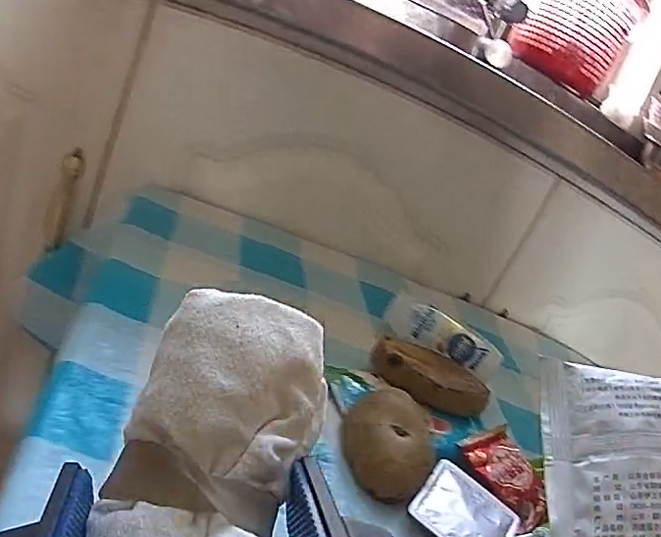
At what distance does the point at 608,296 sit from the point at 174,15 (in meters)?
0.534

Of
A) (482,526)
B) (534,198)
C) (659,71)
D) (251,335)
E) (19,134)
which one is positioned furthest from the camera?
(659,71)

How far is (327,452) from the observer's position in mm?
319

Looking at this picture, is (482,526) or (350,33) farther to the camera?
(350,33)

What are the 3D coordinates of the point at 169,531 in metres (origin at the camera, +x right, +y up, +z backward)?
(-0.027, -0.046, -0.096)

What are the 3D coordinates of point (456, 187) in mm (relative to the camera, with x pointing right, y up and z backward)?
(121, 76, -561)

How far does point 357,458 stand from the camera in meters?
0.313

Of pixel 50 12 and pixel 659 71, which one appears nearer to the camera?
pixel 50 12

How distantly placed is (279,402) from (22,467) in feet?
0.519

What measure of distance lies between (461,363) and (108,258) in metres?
0.261

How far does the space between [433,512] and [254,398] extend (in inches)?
8.72

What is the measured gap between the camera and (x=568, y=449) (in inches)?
7.97

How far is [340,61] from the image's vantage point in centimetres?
49.4

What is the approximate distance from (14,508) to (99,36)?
1.306 ft

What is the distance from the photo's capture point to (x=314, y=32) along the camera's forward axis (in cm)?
46.3

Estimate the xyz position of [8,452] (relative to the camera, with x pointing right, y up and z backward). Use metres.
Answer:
(-0.413, -0.238, -0.674)

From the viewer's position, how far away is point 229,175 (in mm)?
531

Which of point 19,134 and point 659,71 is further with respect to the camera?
point 659,71

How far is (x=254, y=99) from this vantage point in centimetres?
50.1

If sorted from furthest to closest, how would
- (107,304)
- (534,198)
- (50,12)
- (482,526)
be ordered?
(534,198) > (50,12) > (107,304) > (482,526)

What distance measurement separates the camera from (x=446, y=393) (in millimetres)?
378

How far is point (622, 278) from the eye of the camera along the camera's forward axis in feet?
2.070

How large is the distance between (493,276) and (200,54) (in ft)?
1.171
